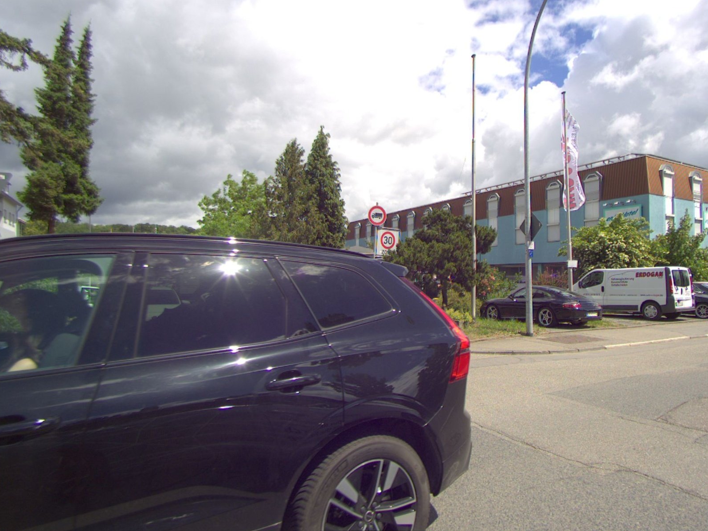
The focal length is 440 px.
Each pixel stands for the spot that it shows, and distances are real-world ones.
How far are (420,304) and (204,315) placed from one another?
1136 mm

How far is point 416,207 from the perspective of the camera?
192ft

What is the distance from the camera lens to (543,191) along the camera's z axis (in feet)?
132

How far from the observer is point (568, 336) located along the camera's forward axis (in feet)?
36.6

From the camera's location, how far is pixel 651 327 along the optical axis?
43.3 ft

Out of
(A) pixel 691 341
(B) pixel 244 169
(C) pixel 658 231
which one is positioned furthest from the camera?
(B) pixel 244 169

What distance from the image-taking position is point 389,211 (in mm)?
64429

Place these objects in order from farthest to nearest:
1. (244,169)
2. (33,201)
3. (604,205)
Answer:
(244,169) > (604,205) > (33,201)

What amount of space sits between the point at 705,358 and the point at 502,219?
38269 mm

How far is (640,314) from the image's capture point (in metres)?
16.1

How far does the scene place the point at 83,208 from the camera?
61.8ft

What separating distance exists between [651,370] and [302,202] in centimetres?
2567

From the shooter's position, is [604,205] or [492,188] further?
[492,188]

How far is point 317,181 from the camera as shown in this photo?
104 ft

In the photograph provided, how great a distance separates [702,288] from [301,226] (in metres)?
21.5

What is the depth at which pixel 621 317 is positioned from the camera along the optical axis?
1573 centimetres

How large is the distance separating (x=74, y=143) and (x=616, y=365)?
1457cm

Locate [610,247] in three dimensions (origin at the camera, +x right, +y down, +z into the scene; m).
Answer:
(14.54, -1.01, 24.11)

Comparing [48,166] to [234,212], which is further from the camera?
[234,212]

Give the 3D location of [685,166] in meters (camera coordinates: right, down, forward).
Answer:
(28.61, -8.20, 36.46)

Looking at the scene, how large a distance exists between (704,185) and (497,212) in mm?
17975

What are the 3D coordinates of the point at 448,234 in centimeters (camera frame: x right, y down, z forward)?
(271, -84, 1230)
